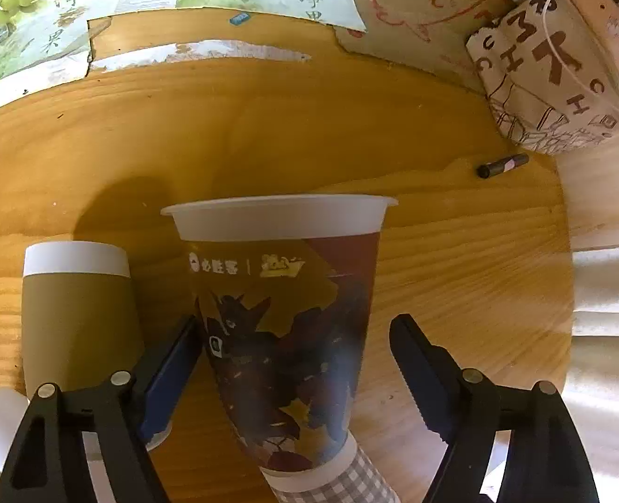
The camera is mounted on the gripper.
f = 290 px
If you stretched a string from pixel column 473, row 396 straight to pixel column 436, row 410, how long would it be?
=> 14 mm
How far into the scene is pixel column 82, row 233, counting from the camera?
=> 118 mm
i need the depth for pixel column 338, row 332
=> 85 mm
Does the camera see pixel column 473, row 396 at a greater distance than pixel column 444, row 344? (yes/no)
=> no
In the actual world, pixel column 82, row 233 is how far from pixel column 444, row 344?
=> 248 mm
Find out if pixel column 436, row 410 is farther than 100 mm from the camera
(yes/no)
=> no
Please tell me the depth of pixel column 492, row 395 as seen from the camera.
=> 64 mm
